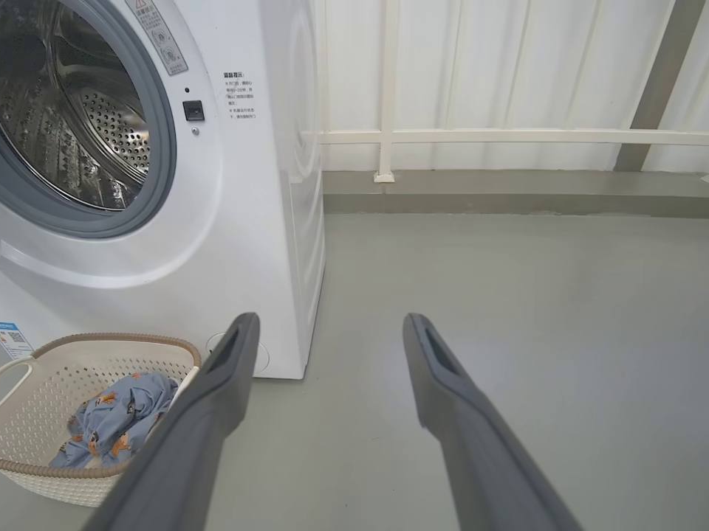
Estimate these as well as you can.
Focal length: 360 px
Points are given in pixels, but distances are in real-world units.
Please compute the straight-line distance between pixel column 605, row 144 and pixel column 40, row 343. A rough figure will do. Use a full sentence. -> Measured in 3D, the distance from pixel column 605, row 144 to pixel column 40, row 343 is 167 centimeters.
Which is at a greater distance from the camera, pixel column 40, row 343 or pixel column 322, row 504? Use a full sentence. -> Ranking pixel column 40, row 343 and pixel column 322, row 504 by depth, the farther comes out as pixel column 40, row 343.
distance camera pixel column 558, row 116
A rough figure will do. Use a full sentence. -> The camera is separated from pixel column 558, row 116 by 119 centimeters.
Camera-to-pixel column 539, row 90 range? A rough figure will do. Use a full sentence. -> The distance between the camera and pixel column 539, row 90 comes out to 115 centimeters.
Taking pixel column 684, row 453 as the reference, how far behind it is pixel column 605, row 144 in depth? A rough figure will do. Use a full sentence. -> Behind pixel column 684, row 453, at a greater camera distance, sits pixel column 605, row 144, by 77 centimeters.
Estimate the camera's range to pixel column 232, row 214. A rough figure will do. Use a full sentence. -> Looking through the camera, pixel column 232, row 214 is about 44 centimeters away.
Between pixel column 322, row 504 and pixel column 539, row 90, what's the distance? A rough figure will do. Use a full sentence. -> The Euclidean distance from pixel column 322, row 504 to pixel column 539, row 90 measures 124 centimeters.
